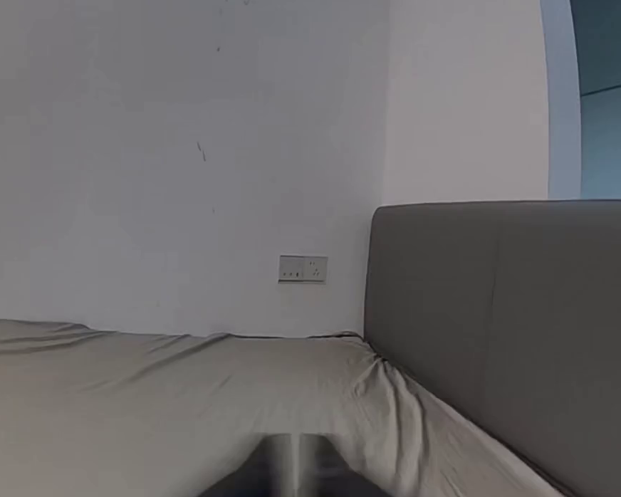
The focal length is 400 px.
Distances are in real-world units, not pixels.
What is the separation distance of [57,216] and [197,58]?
2.481ft

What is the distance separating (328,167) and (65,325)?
44.14 inches

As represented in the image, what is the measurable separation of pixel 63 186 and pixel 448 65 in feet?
4.380

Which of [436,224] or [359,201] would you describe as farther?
[359,201]

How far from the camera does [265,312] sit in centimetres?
145.5

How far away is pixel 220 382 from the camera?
0.997 metres

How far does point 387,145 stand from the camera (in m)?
1.505

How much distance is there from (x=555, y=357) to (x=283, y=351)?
2.874 feet

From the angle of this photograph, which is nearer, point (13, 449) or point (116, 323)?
point (13, 449)

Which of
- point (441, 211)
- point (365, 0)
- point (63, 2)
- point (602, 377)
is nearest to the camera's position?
point (602, 377)

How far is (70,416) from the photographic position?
0.699 meters

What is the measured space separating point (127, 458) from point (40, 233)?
39.13 inches

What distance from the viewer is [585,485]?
482mm

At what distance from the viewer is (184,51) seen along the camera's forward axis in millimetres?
1312

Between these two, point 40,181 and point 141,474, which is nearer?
point 141,474

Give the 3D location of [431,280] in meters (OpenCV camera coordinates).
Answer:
(0.323, 0.085, 1.049)

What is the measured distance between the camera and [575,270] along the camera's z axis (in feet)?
1.913

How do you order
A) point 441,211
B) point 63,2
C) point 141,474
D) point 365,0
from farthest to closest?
point 365,0
point 63,2
point 441,211
point 141,474

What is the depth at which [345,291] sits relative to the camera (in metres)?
1.520

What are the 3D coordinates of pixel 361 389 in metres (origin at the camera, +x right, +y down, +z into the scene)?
(0.136, 0.373, 1.022)

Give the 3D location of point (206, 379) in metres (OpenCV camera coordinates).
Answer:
(-0.271, 0.343, 0.999)

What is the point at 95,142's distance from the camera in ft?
4.140

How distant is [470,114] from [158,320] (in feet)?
3.956
